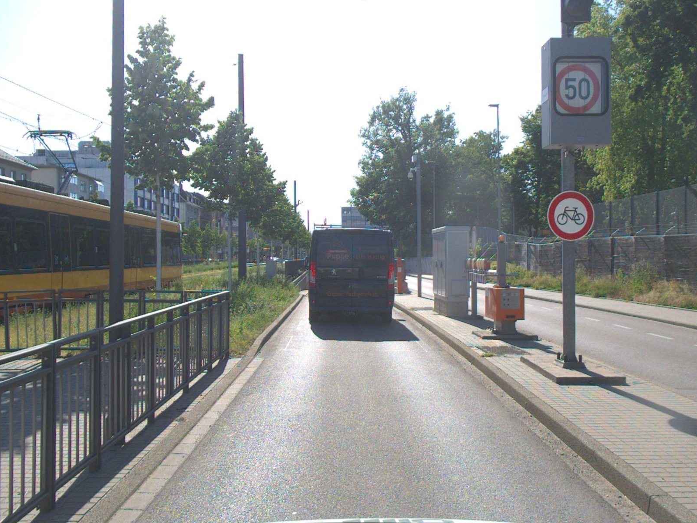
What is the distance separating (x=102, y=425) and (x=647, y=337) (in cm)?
1107

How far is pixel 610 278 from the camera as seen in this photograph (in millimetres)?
27130

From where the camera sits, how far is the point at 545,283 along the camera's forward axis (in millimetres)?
33851

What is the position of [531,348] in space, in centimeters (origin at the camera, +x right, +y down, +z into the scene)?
(273, 124, 1044)

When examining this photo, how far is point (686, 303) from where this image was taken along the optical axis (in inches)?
817

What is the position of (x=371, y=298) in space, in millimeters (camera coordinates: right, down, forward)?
(521, 795, 15852)

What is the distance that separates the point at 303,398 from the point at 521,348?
14.1 ft

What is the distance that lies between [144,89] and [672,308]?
15.4m

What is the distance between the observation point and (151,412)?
6197mm

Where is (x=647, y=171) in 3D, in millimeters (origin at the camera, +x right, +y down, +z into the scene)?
(21267, -6060, 49618)

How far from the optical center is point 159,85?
13.8 m

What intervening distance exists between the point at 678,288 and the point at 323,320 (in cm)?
1248

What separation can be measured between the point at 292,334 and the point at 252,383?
5391 millimetres

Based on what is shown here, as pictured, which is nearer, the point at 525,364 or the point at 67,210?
the point at 525,364

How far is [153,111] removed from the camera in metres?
12.9

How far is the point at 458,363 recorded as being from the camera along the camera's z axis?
10040 millimetres

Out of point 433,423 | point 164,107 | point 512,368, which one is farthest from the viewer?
point 164,107

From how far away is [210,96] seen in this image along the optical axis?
14.0 m

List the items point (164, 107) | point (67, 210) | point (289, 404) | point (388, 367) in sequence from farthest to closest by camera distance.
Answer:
point (67, 210) > point (164, 107) > point (388, 367) > point (289, 404)

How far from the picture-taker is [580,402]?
22.1 ft

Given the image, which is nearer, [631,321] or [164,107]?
[164,107]

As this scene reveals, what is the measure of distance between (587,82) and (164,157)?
25.8 ft
